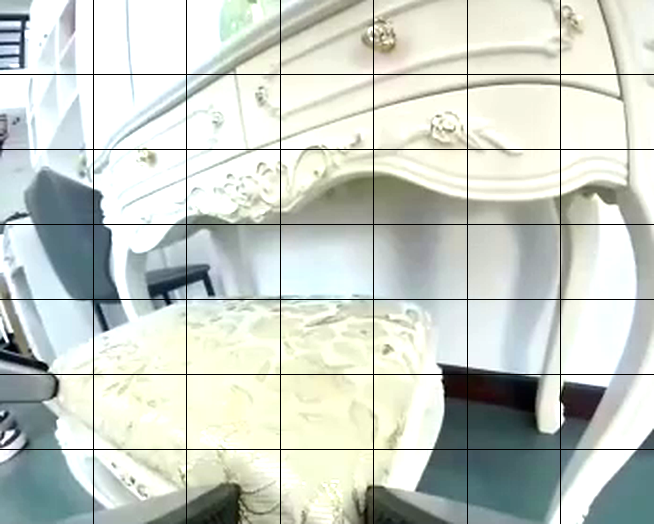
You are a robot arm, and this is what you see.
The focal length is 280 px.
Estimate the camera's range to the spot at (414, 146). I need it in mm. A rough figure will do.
Roughly 265 mm

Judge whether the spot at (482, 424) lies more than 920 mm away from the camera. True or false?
False

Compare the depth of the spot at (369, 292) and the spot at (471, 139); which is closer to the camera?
The spot at (471, 139)

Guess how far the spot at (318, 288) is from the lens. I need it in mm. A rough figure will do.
Roughly 881 mm

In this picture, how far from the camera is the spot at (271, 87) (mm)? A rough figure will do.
Roughly 343 mm

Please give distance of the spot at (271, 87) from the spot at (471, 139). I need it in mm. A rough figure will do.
Roughly 240 mm

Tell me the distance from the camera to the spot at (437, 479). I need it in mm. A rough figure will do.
Roughly 470 mm

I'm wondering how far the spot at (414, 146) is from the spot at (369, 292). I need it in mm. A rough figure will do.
Roughly 575 mm

